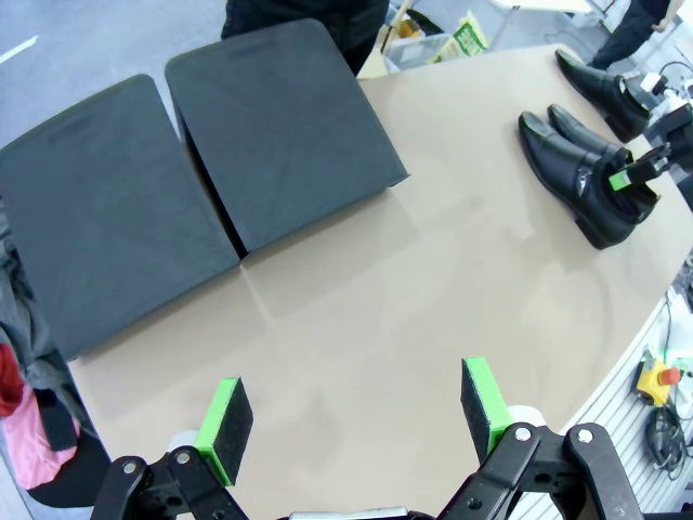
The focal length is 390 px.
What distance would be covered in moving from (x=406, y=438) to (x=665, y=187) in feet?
2.734

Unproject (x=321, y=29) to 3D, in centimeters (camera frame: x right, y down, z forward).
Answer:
(-3.4, -30.9, 44.8)

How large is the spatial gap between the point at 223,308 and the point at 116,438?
199 mm

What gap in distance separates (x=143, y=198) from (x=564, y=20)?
12.162 ft

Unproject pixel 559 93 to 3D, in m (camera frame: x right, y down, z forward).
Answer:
(0.457, -0.373, 0.704)

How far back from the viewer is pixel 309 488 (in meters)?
0.382

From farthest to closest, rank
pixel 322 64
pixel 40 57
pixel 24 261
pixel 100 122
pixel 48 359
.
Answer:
pixel 40 57 → pixel 48 359 → pixel 322 64 → pixel 100 122 → pixel 24 261

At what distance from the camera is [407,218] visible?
51.7 cm

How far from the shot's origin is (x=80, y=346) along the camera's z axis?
32.5 centimetres

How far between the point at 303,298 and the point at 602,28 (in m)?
4.210

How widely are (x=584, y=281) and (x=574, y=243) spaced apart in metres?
0.065

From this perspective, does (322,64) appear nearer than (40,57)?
Yes

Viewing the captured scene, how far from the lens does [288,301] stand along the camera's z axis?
449 millimetres

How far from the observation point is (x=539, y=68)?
719 millimetres

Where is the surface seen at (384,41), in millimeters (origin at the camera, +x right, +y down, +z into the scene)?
(169, -1006, 1557)

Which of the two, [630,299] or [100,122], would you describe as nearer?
[100,122]

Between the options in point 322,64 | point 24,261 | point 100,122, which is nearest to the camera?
point 24,261

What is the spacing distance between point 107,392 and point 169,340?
9.8cm

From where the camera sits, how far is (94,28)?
1503mm

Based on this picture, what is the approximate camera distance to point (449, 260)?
50.8 centimetres

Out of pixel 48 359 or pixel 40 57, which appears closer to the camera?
pixel 48 359

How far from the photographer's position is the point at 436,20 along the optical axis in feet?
6.779

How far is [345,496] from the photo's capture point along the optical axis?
0.385 metres
